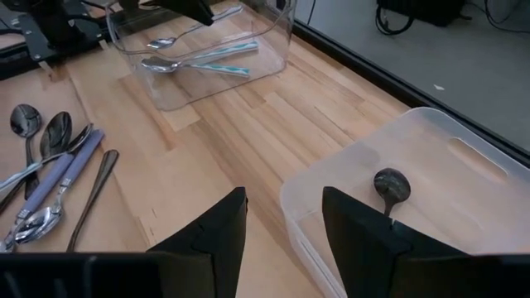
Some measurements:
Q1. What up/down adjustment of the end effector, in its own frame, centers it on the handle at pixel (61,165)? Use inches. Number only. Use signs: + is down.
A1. 3.3

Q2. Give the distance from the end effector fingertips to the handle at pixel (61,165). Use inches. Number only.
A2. 14.2

